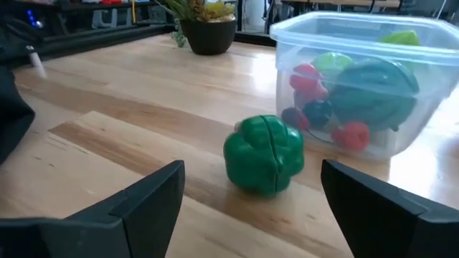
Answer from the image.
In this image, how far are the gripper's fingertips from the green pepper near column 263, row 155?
Roughly 17 mm.

